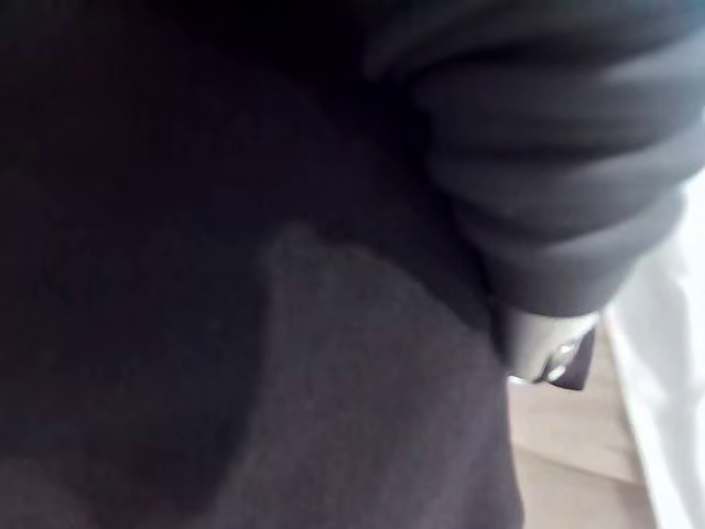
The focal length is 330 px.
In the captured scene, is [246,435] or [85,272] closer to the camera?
[85,272]

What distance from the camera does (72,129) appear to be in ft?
0.235

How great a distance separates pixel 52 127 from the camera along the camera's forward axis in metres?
0.071

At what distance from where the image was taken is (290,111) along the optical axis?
8.0cm

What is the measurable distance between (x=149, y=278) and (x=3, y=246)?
0.089 ft

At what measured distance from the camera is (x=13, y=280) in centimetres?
6.4

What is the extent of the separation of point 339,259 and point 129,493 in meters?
0.078

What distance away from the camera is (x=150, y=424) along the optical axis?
0.077 metres

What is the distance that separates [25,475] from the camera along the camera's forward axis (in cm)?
6.5

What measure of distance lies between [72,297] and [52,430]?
2.9 centimetres

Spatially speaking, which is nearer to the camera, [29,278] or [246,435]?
[29,278]

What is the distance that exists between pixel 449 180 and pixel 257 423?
8.0 cm

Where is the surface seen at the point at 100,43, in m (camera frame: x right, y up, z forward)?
(-0.060, 0.052, 0.075)

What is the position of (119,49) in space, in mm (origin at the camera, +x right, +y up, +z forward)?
(-55, 51, 76)

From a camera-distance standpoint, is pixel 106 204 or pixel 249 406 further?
pixel 249 406

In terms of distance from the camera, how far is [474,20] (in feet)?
0.230

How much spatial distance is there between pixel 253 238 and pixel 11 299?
46 millimetres

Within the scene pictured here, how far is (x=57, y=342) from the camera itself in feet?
0.208

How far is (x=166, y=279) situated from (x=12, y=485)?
4.7 cm

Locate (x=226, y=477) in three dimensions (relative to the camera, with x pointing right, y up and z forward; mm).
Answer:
(-35, -53, 86)

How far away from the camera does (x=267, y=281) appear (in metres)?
0.075
